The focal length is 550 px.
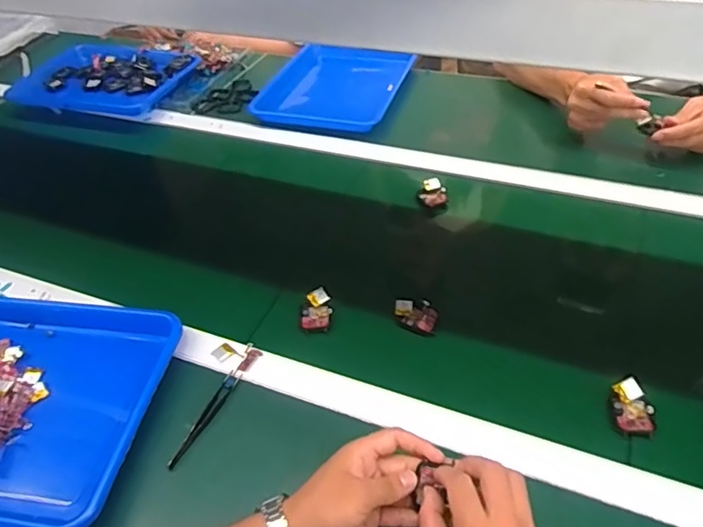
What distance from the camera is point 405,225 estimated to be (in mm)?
1657

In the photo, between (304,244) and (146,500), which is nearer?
(146,500)

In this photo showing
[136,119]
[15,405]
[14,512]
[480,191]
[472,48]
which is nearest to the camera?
[472,48]

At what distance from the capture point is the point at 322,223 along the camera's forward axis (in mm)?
1892

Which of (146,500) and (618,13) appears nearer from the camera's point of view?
(618,13)

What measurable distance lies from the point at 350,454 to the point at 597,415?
25.9cm

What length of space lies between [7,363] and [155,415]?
19.7cm

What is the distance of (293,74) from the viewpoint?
1.088m

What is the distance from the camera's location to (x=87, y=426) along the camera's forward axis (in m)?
0.557

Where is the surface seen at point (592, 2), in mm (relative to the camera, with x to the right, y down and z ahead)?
(117, -126, 268)

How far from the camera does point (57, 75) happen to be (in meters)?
1.108

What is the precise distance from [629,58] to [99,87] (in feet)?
3.396

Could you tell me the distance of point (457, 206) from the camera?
1.584m

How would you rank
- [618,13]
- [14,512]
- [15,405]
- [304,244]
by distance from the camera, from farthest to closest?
[304,244]
[15,405]
[14,512]
[618,13]

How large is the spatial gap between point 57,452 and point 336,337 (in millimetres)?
306

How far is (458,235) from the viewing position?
1.651 metres

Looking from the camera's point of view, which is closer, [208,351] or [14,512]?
[14,512]

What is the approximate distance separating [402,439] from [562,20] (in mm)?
334

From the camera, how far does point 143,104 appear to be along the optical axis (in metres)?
0.991

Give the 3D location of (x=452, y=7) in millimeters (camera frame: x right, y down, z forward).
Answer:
(54, -137, 296)

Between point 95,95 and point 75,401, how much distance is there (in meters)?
0.693

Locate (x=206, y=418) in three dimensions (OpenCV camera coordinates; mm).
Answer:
(-148, 158, 556)

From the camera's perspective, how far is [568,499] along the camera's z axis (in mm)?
476
